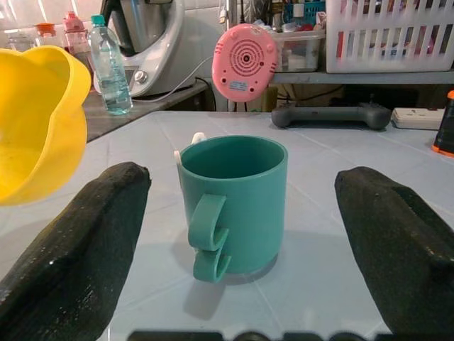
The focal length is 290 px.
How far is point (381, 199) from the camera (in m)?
0.074
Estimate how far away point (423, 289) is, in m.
0.060
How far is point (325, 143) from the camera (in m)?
0.466
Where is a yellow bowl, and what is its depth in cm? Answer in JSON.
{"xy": [45, 83], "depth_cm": 21.5}
